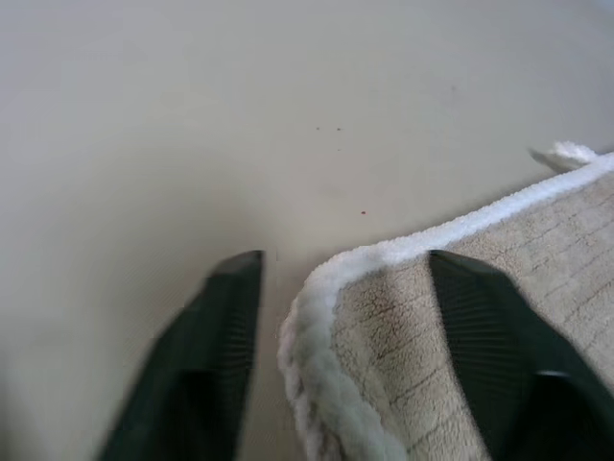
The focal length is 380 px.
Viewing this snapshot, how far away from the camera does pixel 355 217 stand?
164mm

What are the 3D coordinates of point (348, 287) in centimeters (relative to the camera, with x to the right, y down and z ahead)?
(1.4, 2.0, 13.6)

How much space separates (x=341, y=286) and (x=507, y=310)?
0.070 metres

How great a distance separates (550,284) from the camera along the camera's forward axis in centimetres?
17.3

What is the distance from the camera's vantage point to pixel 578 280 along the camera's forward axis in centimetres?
18.1

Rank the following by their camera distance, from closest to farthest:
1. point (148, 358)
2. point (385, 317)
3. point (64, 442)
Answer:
point (148, 358), point (64, 442), point (385, 317)

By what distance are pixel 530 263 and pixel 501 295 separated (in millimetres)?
121

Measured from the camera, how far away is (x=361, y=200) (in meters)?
0.173

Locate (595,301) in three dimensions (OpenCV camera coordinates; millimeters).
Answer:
(137, 33, 179)

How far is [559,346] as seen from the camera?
66 mm

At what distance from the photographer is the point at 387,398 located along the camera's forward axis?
116 millimetres

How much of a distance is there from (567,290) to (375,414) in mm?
123

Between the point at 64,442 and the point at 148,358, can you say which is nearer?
the point at 148,358

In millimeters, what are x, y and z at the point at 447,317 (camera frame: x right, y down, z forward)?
(34, 21, 93)

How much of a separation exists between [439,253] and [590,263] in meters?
0.139

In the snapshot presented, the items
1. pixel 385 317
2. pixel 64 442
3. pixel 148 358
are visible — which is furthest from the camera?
pixel 385 317

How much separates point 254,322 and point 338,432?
43mm

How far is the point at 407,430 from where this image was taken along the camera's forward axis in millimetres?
111

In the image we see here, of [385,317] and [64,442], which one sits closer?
[64,442]

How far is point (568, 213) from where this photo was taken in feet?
0.679

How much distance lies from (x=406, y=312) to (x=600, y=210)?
0.162 m

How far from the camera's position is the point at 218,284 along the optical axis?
7.7 cm
